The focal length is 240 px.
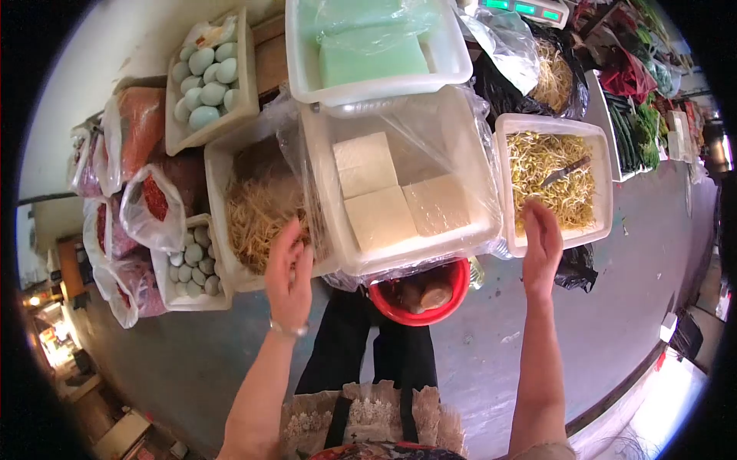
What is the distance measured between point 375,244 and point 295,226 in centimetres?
16.0

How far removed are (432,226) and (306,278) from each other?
0.851ft

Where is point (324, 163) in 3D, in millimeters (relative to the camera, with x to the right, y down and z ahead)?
(-90, -114, 386)

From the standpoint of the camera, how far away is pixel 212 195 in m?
0.392

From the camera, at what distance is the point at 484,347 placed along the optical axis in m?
1.000

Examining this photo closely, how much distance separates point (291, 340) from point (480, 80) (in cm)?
60.4

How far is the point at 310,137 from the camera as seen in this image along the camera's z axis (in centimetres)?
37.4

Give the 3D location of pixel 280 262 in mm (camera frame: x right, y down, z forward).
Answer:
(-126, 41, 285)

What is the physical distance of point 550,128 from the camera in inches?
16.44

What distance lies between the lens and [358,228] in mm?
427

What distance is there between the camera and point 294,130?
0.384 meters

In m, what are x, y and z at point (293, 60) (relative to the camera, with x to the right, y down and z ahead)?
(-0.119, -0.244, 0.256)

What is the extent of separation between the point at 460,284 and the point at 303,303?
0.429m

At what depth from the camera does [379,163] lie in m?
0.423

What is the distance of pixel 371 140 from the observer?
0.426 meters

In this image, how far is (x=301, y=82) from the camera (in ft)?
0.874
